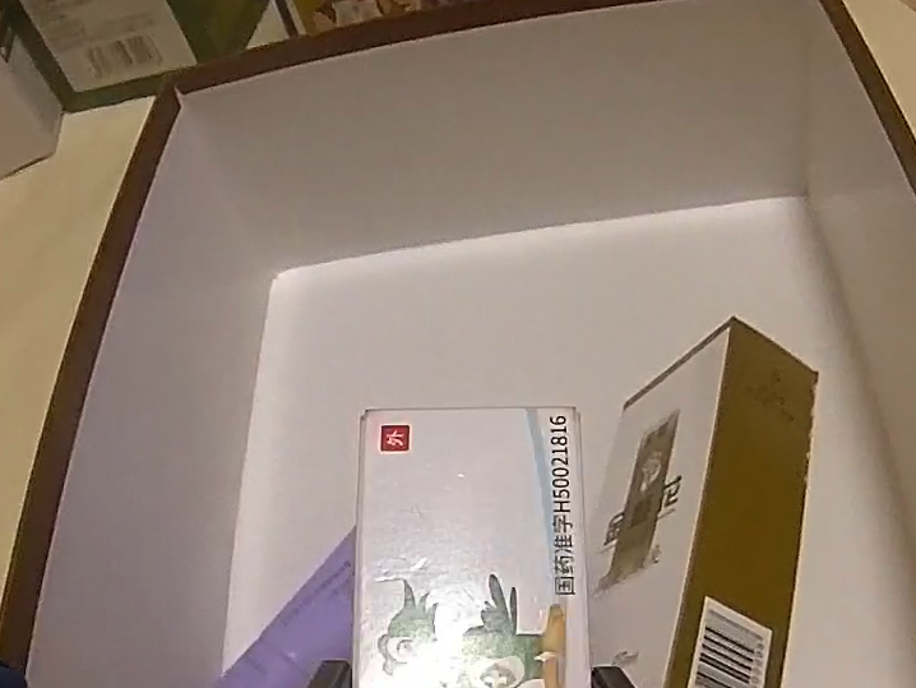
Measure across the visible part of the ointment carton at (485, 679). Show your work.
Physical size ~ 3.5 cm
Opposite edges: (351, 679), (586, 679)
Apparent size = 586 - 351 = 235 px
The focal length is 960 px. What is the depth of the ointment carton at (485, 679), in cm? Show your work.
Depth = focal length * physical size / apparent size = 960 * 3.5 / 235 = 14.3 cm
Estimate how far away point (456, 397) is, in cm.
36.7
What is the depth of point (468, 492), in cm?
15.2
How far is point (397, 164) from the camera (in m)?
0.373
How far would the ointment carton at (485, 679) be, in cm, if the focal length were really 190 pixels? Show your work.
Depth = focal length * physical size / apparent size = 190 * 3.5 / 235 = 2.8 cm
